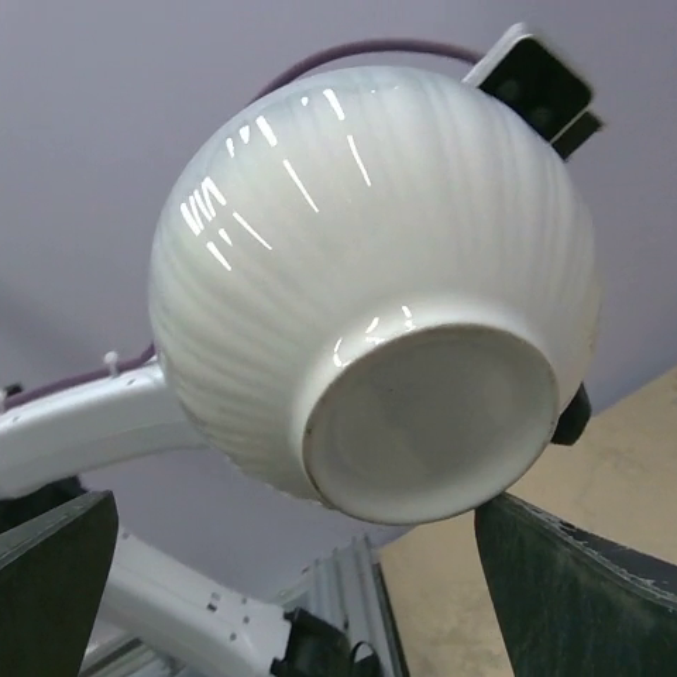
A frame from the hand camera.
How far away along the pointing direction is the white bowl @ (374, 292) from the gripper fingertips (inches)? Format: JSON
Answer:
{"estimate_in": 0.2}
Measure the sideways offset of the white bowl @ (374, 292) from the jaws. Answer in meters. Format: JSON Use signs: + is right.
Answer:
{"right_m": 0.016}
